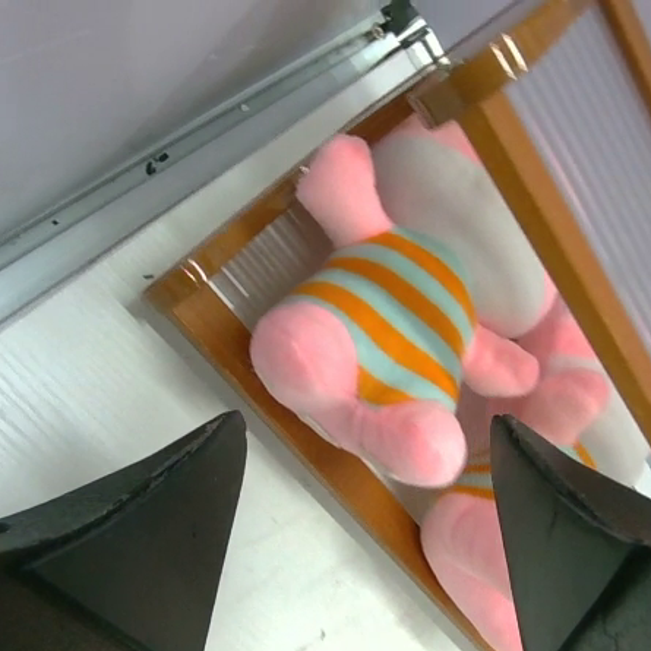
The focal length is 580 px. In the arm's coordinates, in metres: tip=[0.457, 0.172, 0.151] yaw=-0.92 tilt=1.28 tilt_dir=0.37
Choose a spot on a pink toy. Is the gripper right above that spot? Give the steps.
Pink toy: at (367, 351)
Spot straight below the gripper: (172, 460)
Gap right in the image ≈ 0.035 m
Gap up in the image ≈ 0.036 m
Image right, in the arm's axes = (cos(yaw), sin(yaw)) = (cos(-0.92), sin(-0.92)) = (0.606, -0.796)
Image up, in the arm's axes = (-sin(yaw), cos(yaw)) = (0.796, 0.606)
Move = gap right * image right + gap up * image up = 0.035 * (0.606, -0.796) + 0.036 * (0.796, 0.606) = (0.050, -0.006) m
Target = tip + move = (0.457, 0.172) + (0.050, -0.006) = (0.507, 0.166) m
Length of the move = sqrt(0.050^2 + (-0.006)^2) = 0.050 m
Lined up (within 0.02 m)? 0.050 >= 0.02, so no
